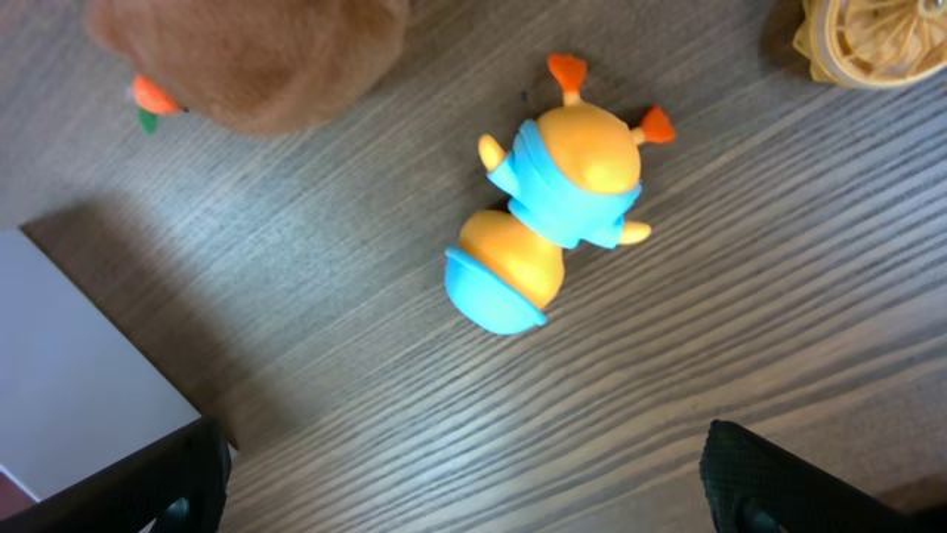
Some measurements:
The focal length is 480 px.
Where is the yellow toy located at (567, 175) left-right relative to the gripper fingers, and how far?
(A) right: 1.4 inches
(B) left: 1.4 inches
A
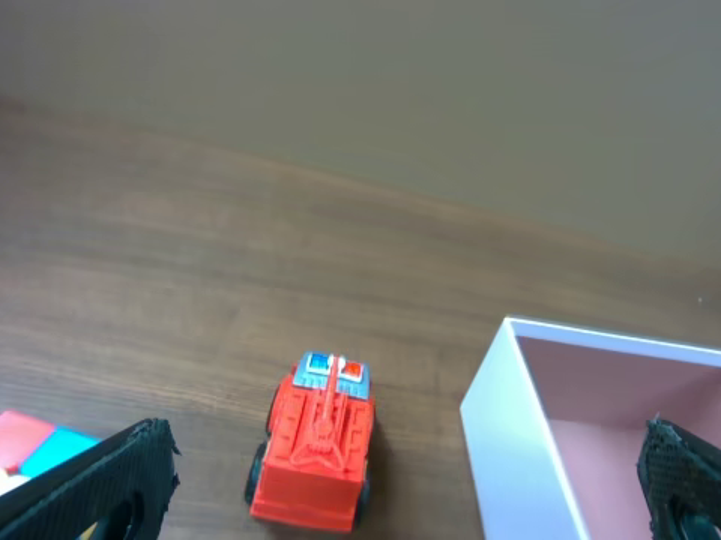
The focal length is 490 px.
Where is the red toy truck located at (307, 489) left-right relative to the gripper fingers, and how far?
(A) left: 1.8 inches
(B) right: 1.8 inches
A
